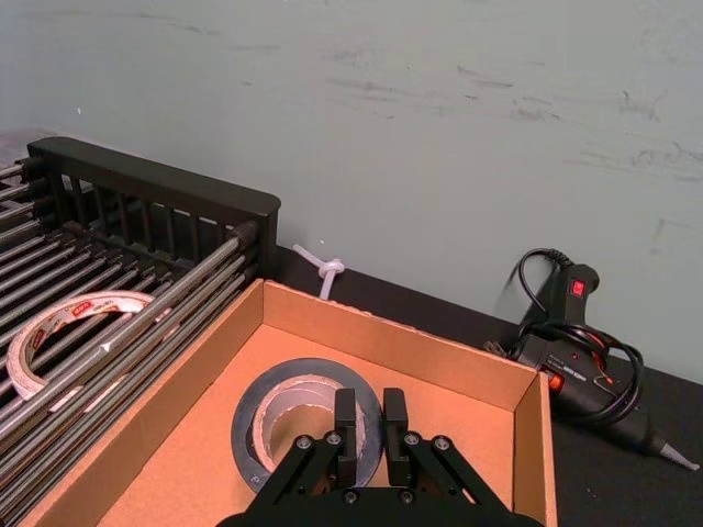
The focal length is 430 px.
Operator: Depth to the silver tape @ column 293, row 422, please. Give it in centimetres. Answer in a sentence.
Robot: The depth is 25.7 cm.
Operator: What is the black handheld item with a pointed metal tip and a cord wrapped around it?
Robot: A corded power tool
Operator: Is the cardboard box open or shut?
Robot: Open
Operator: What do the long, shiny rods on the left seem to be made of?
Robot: They seem to be made of metal.
